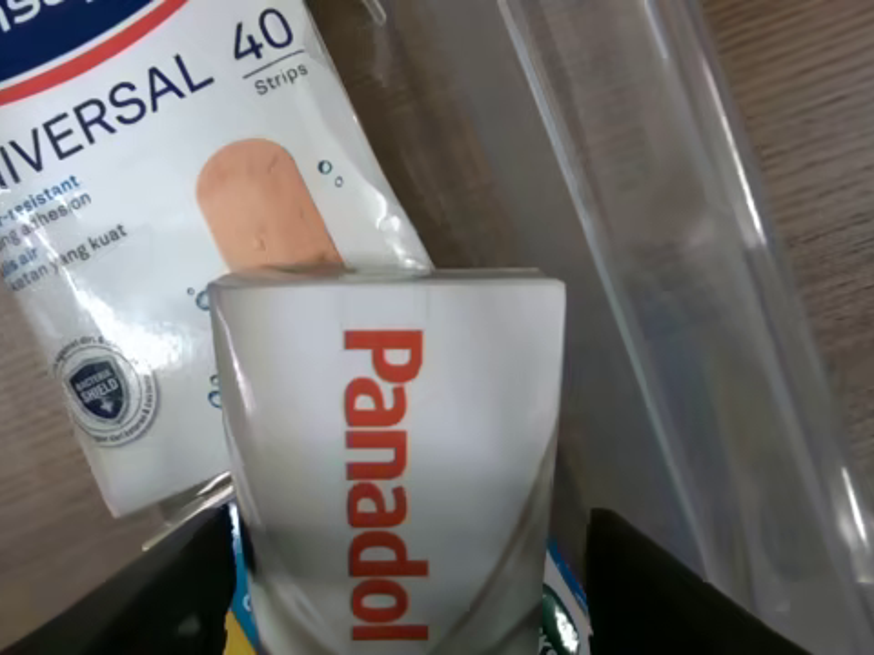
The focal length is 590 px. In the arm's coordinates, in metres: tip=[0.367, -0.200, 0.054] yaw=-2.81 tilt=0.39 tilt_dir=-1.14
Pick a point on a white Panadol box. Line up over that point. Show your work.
White Panadol box: at (385, 473)
Where the gripper would land: (407, 538)
Offset right in the image ≈ -0.003 m
Offset up in the image ≈ 0.016 m
Image right, in the arm's axes = (cos(yaw), sin(yaw)) = (cos(-2.81), sin(-2.81)) = (-0.946, -0.326)
Image up, in the arm's axes = (-sin(yaw), cos(yaw)) = (0.326, -0.946)
Move = offset right · image right + offset up · image up = -0.003 · (-0.946, -0.326) + 0.016 · (0.326, -0.946) = (0.008, -0.014) m
Goal = tip + move = (0.367, -0.200) + (0.008, -0.014) = (0.375, -0.214) m
Length of the move = √(0.008² + (-0.014)²) = 0.016 m
Lined up to begin with (within 0.02 m)? 0.016 < 0.02, so yes
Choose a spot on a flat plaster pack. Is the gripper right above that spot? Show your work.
Flat plaster pack: at (104, 235)
Where the gripper would land: (407, 538)
Offset right in the image ≈ -0.055 m
Offset up in the image ≈ 0.050 m
Image right, in the arm's axes = (cos(yaw), sin(yaw)) = (cos(-2.81), sin(-2.81)) = (-0.946, -0.326)
Image up, in the arm's axes = (-sin(yaw), cos(yaw)) = (0.326, -0.946)
Move = offset right · image right + offset up · image up = -0.055 · (-0.946, -0.326) + 0.050 · (0.326, -0.946) = (0.068, -0.029) m
Goal = tip + move = (0.367, -0.200) + (0.068, -0.029) = (0.435, -0.229) m
Length of the move = √(0.068² + (-0.029)²) = 0.074 m
Lined up (within 0.02 m)? 0.074 ≥ 0.02, so no
